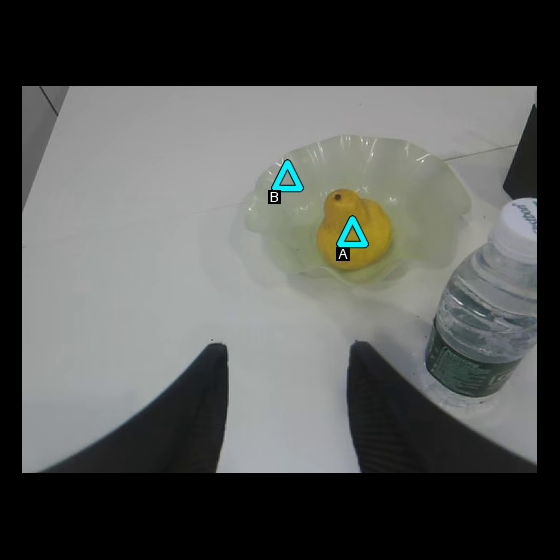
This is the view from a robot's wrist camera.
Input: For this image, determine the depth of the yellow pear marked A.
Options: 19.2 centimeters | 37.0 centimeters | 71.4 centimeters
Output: 37.0 centimeters
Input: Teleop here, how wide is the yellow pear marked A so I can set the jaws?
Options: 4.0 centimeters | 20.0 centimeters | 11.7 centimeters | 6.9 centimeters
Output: 6.9 centimeters
